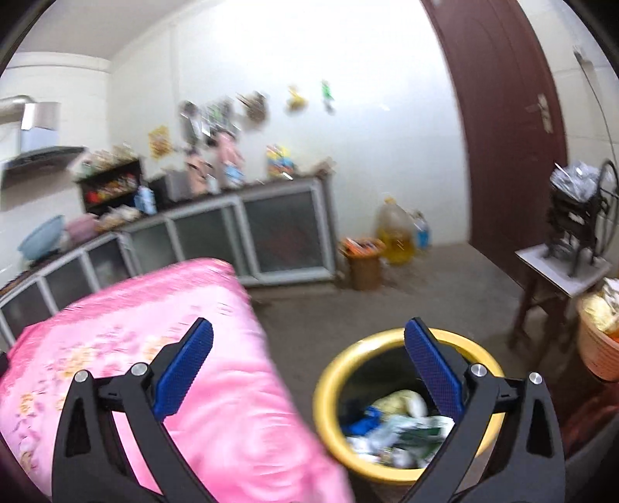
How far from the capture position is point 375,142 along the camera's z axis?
164.2 cm

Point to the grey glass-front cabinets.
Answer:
(286, 236)

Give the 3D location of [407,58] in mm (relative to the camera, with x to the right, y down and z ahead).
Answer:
(795, -1575, 1329)

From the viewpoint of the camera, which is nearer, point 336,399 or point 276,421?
point 276,421

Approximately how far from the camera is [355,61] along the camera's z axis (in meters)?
1.409

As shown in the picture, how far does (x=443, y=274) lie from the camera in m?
1.410

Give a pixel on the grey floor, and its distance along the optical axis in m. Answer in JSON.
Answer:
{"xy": [348, 317], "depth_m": 1.245}

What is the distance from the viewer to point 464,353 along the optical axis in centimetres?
30.2

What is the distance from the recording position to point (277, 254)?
1.469 m

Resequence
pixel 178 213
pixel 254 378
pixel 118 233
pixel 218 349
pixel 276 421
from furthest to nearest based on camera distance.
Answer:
1. pixel 118 233
2. pixel 178 213
3. pixel 218 349
4. pixel 254 378
5. pixel 276 421

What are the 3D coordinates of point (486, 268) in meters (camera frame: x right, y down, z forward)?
(1.252, 0.121, 1.335)

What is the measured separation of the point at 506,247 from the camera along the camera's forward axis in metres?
1.206

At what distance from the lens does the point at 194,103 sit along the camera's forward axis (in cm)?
164.0

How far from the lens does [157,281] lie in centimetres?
67.4

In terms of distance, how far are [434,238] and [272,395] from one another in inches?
76.94

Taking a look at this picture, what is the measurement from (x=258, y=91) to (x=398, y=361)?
2000 mm

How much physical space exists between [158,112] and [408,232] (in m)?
2.540

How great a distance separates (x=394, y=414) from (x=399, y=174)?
171.4cm

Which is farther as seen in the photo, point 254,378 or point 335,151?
point 335,151
